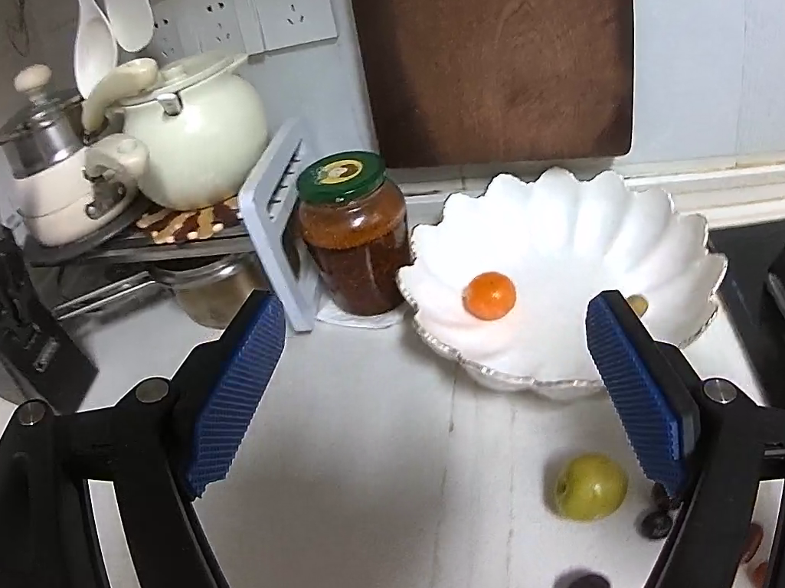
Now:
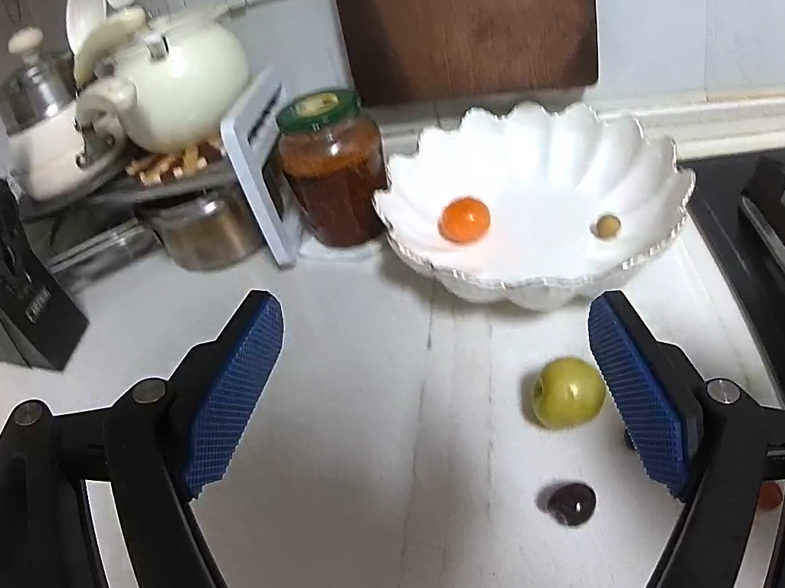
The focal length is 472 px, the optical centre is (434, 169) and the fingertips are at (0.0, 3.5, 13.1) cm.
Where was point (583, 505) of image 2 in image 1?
out of view
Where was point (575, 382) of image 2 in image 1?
[599, 481]
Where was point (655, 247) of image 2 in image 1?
[683, 336]
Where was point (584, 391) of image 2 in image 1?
[607, 489]
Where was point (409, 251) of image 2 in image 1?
[432, 334]
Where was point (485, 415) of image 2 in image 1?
[506, 503]
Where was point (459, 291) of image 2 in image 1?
[482, 379]
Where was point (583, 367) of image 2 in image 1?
[608, 465]
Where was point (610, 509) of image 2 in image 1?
out of view
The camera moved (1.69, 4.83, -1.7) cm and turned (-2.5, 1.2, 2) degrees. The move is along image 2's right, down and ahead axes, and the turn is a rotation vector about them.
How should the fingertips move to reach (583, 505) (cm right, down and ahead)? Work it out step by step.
Match in image 1: out of view, so can't triangulate
Depth by eye ≈ 20.4 cm
Right of the camera ≈ 8.3 cm
Down from the camera ≈ 18.7 cm
Offset = (right, down, depth) - fingertips = (8.3, 18.7, 20.4) - (0.0, 3.5, 13.1) = (8.3, 15.2, 7.3) cm
Would closing now pinch that exact spot? no
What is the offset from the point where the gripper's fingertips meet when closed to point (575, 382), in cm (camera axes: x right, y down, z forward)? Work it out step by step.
Match in image 1: (599, 481)
Lens distortion: too large to triangulate
Depth by eye ≈ 25.5 cm
Right of the camera ≈ 8.5 cm
Down from the camera ≈ 12.9 cm
Offset = (right, down, depth) - fingertips = (8.5, 12.9, 25.5) - (0.0, 3.5, 13.1) = (8.5, 9.4, 12.4) cm
Would closing now pinch that exact spot? no
